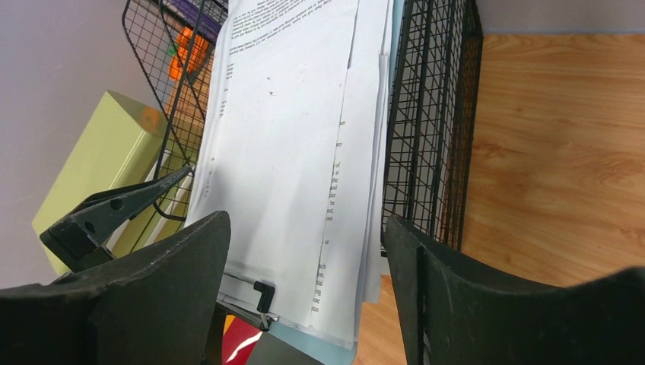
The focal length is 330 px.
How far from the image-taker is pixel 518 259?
1.108 feet

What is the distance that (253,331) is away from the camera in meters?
0.485

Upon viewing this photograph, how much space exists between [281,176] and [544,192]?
0.285 meters

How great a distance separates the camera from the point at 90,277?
0.074 metres

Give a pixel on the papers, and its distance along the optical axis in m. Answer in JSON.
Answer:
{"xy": [289, 129], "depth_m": 0.239}

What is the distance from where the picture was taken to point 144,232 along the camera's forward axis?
566 millimetres

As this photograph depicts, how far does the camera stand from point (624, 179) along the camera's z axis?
307mm

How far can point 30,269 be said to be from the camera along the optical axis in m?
0.733

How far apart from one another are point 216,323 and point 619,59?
1.498ft

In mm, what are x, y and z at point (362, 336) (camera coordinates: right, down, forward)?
(54, 195, 407)

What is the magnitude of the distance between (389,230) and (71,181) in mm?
589

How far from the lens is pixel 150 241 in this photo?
58.0 centimetres

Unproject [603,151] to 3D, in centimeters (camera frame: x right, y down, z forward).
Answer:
(28.3, -2.9, 32.1)

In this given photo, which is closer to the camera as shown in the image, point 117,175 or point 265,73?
point 265,73

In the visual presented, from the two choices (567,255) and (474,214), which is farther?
(474,214)

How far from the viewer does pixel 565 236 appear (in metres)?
0.321

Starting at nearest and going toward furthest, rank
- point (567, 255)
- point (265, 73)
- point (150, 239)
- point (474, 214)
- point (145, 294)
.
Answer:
point (145, 294)
point (265, 73)
point (567, 255)
point (474, 214)
point (150, 239)

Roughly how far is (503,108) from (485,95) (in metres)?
0.028
